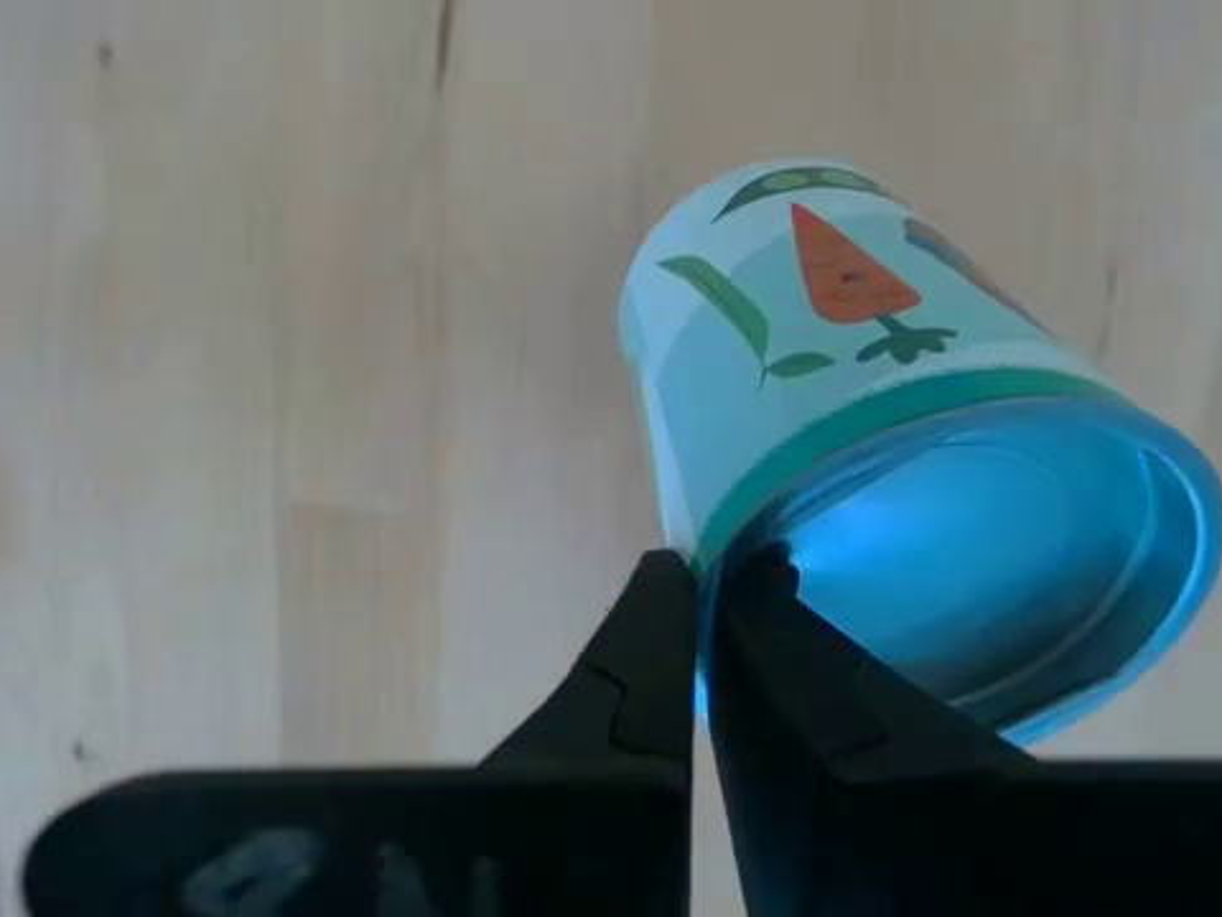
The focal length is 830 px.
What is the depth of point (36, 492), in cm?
23.5
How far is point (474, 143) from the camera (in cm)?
20.3
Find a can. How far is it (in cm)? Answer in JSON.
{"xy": [889, 431], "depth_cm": 8.8}
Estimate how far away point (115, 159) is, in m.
0.21
